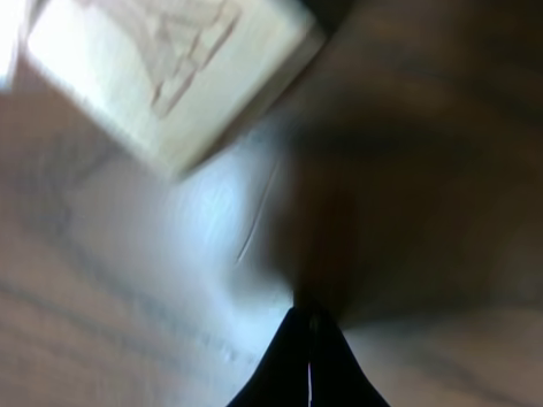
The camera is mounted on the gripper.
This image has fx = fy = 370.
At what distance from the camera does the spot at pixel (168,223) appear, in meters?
0.096 m.
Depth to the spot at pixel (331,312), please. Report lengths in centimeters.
9.6 cm.
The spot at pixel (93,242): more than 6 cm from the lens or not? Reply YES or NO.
YES.
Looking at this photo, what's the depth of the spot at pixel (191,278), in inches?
4.0 in.
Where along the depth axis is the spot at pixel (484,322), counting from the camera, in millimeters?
89 mm.
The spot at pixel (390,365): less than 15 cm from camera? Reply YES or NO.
YES.
